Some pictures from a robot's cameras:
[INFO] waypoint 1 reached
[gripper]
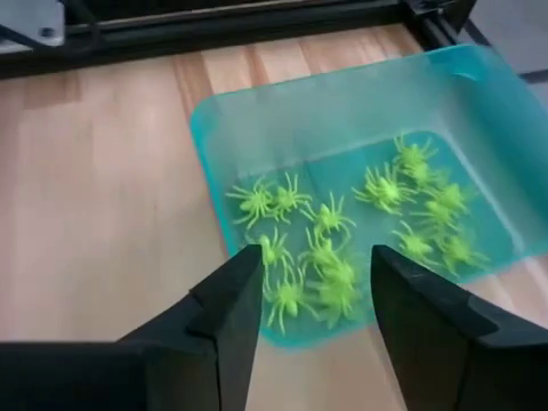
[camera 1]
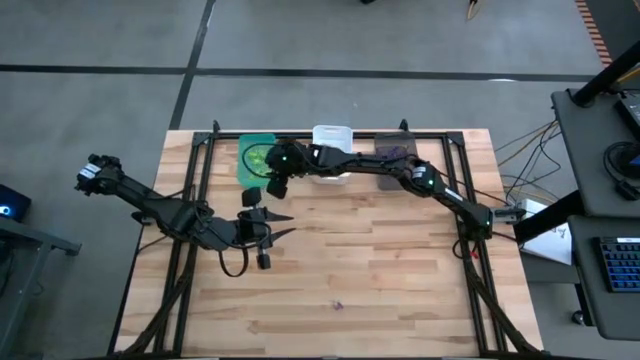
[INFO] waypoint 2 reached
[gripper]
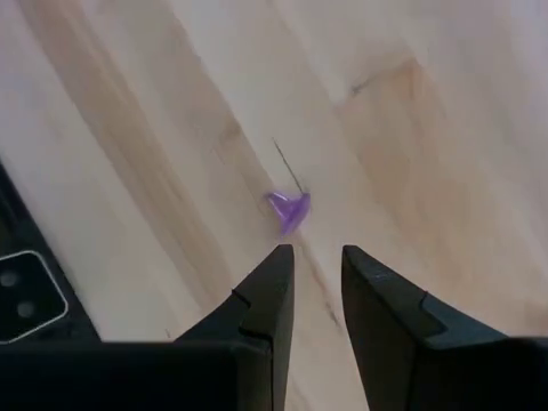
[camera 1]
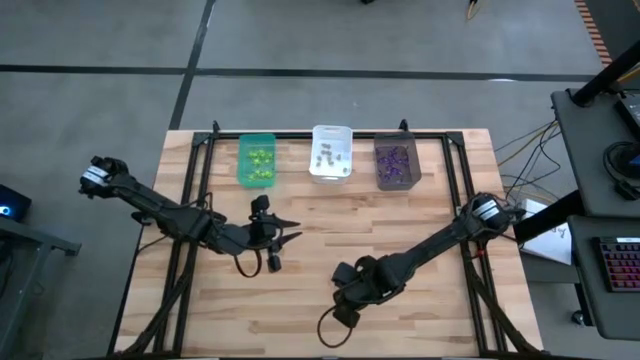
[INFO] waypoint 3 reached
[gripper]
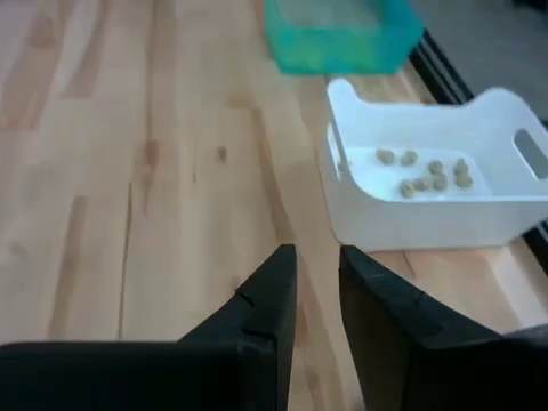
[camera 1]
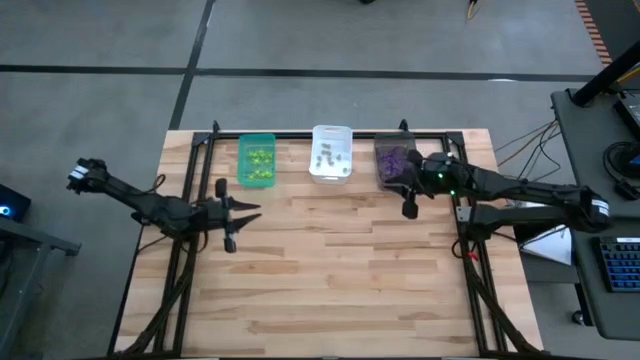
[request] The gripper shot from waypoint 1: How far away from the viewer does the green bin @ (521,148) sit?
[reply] 20.8 cm
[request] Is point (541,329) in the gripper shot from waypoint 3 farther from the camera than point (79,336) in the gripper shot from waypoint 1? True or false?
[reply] true
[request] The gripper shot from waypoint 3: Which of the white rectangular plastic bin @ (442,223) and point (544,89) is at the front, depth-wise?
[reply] the white rectangular plastic bin @ (442,223)
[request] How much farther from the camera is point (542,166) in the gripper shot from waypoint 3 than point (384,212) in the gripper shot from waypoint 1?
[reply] 8.9 cm
